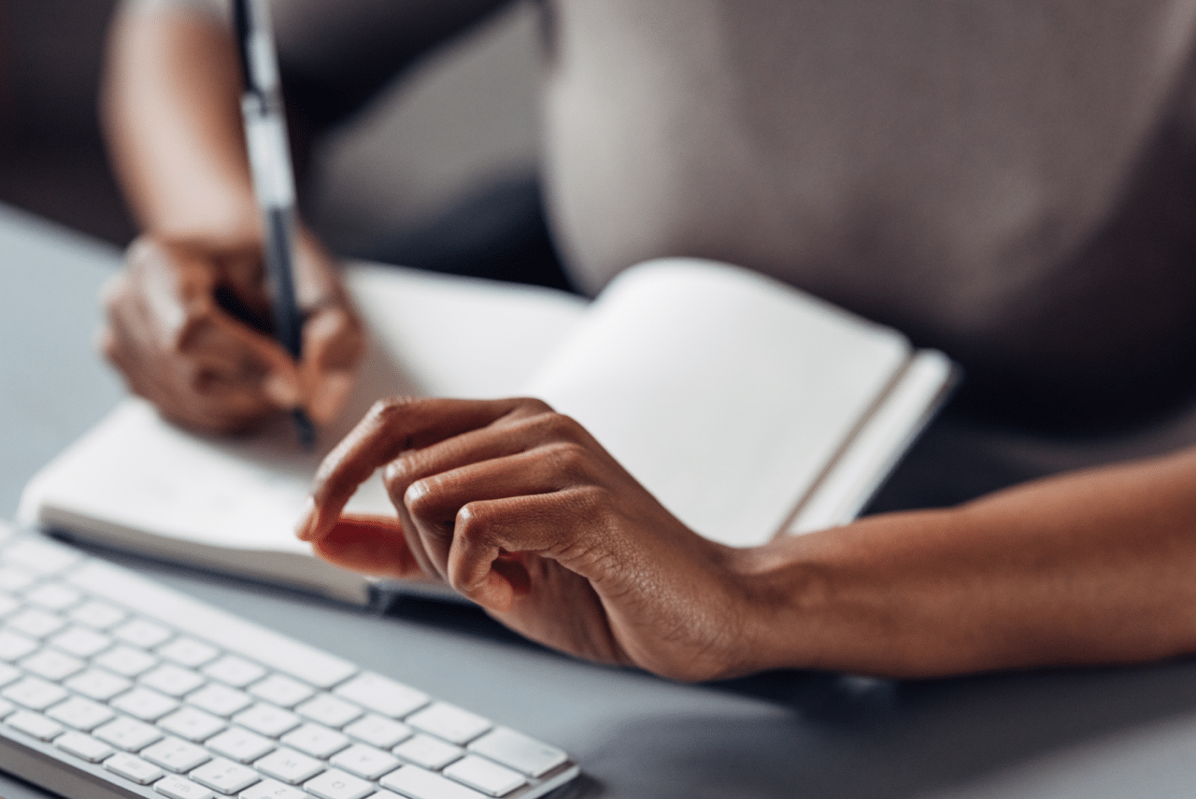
Between the open notebook and the keyboard key at column 518, row 751, the one that lies farther from the camera is the open notebook.
The distance from the keyboard key at column 518, row 751 to the spot at pixel column 1044, row 246 is 11.8 in.
The distance between the lens and the spacebar is 19.1 in.
The distance from the camera to the spot at pixel column 690, row 279 comes out to 23.7 in.
The camera is separated from the spot at pixel column 602, row 541 by 16.8 in.
With the spot at pixel column 0, row 686 set to zero depth, the spot at pixel column 1044, row 246 sits at 7.3 in.
